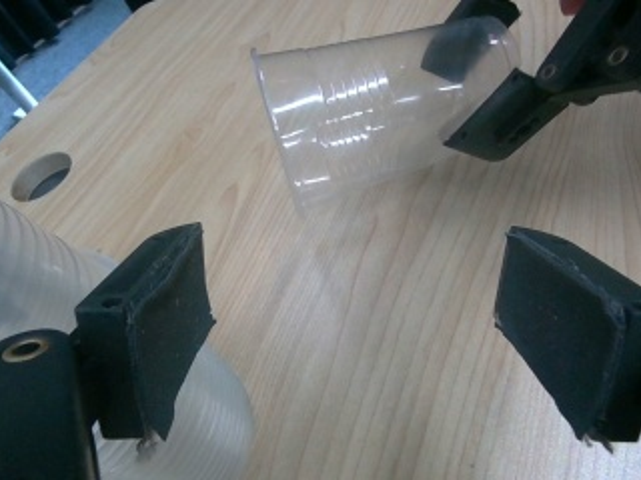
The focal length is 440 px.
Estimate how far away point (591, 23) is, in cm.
12.8
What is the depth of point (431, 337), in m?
0.19
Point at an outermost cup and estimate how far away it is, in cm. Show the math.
Pixel: (363, 113)
Edges: (275, 131), (518, 57)
Size in the image = √((518 − 275)² + (131 − 57)²) = 254 px
True size ≈ 9.7 cm
Depth = focal length × true size ÷ size in the image = 440 × 9.7 ÷ 254 = 16.8 cm
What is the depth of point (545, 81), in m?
0.14
